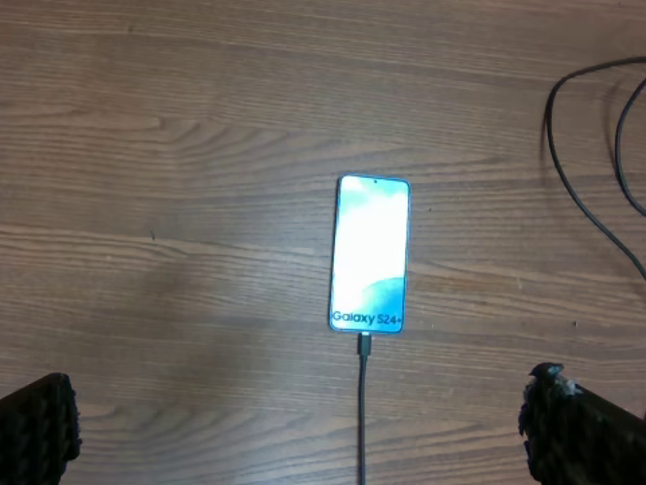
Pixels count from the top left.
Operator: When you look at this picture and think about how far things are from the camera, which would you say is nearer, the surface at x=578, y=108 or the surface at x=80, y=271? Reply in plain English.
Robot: When the surface at x=578, y=108 and the surface at x=80, y=271 are compared by distance to the camera, the closer is the surface at x=80, y=271.
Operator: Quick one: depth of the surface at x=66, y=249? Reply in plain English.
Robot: The surface at x=66, y=249 has a depth from the camera of 404 millimetres.
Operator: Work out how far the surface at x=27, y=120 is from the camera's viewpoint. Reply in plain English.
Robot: Looking through the camera, the surface at x=27, y=120 is about 409 millimetres away.
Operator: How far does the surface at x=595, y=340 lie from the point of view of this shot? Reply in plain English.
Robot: From the viewpoint of this photo, the surface at x=595, y=340 is 493 millimetres away.
